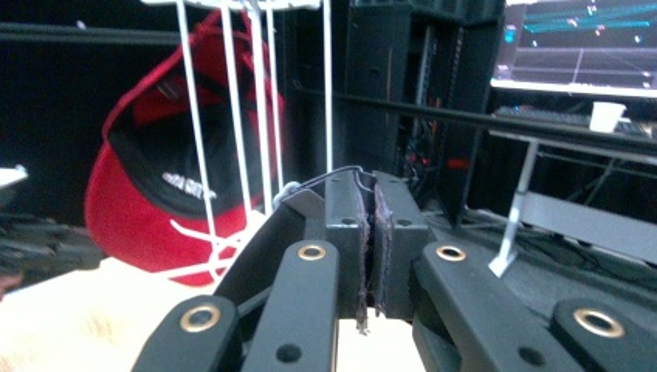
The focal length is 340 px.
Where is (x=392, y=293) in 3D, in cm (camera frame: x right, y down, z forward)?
(1.6, 2.6, 8.2)

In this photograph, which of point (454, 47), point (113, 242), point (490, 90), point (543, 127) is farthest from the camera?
point (454, 47)

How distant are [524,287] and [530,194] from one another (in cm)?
41.1

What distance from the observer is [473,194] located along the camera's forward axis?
2.091 meters

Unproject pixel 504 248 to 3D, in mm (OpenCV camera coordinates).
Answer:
(830, 298, 1578)

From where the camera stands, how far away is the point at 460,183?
1649mm

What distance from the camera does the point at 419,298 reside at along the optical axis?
77 millimetres

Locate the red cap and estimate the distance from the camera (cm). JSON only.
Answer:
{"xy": [146, 210], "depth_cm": 38.3}

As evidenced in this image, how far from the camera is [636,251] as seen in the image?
1.259 m

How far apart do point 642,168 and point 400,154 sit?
103.7 centimetres

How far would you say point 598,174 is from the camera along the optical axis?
58.58 inches

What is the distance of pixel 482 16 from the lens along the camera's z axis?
181.3 centimetres

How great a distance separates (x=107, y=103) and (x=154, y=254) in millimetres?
932

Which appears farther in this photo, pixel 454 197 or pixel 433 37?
pixel 433 37

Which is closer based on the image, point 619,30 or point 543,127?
point 543,127

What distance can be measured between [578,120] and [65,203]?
5.779ft

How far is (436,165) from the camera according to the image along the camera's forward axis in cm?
205.9

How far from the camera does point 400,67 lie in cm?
149.1
